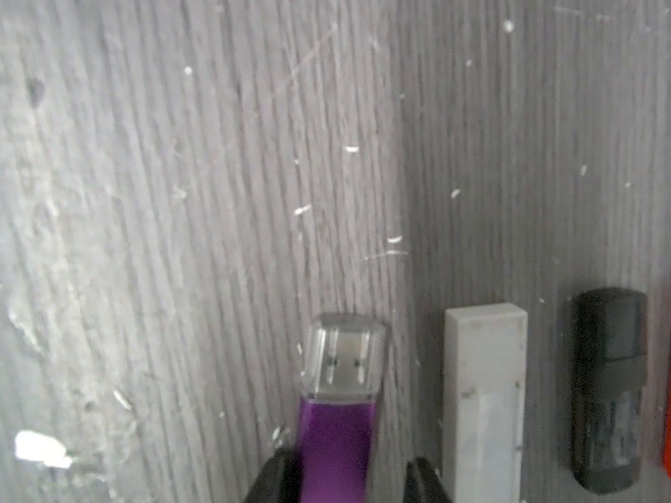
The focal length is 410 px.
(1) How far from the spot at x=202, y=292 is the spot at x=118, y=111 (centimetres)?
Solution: It's about 3.6 centimeters.
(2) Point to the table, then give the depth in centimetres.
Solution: x=108, y=191, 8.1 centimeters
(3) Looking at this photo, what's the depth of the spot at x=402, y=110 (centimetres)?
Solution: Close to 8.6 centimeters.
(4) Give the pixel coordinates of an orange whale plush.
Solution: The camera can't see the orange whale plush from here.
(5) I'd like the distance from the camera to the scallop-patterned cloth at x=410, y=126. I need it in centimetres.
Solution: This image doesn't seem to have a scallop-patterned cloth in it.
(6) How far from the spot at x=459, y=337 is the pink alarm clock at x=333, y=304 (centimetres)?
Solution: I can't see the pink alarm clock here.
